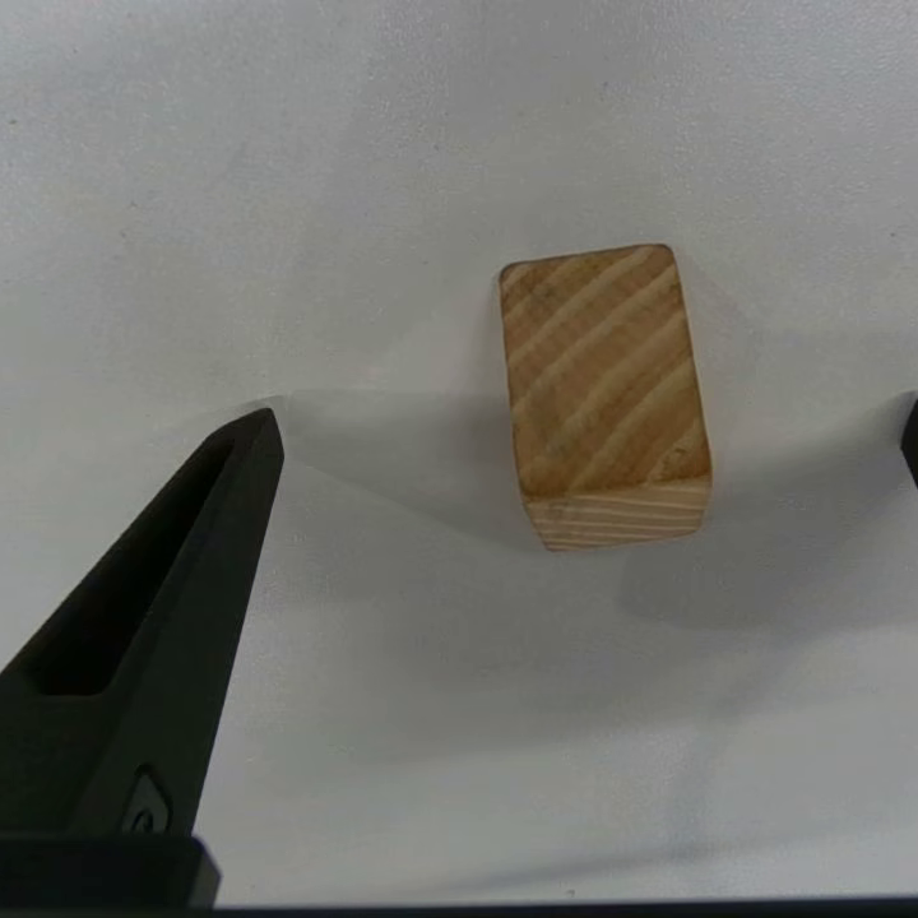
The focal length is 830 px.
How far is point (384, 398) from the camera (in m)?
0.126
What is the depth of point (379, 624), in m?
0.147
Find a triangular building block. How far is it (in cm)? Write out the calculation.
Location: (602, 394)
Edges: (510, 412), (699, 384)
Span in pixels = sqrt((699 - 510)**2 + (412 - 384)**2) = 191 px
Real span ~ 2.5 cm
Distance = focal length * real span / span in pixels = 830 * 2.5 / 191 = 10.9 cm
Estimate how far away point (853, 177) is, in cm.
11.0
